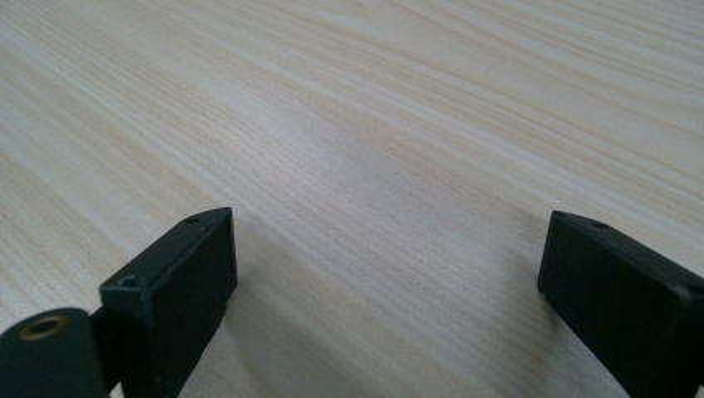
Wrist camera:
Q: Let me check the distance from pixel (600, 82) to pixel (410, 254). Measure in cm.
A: 10.5
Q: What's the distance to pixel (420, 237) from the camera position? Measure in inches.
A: 4.3
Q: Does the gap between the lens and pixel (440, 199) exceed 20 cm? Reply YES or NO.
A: NO
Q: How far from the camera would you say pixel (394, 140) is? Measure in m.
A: 0.125
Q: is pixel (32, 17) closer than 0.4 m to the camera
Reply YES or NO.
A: YES
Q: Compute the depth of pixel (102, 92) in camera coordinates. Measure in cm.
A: 13.6
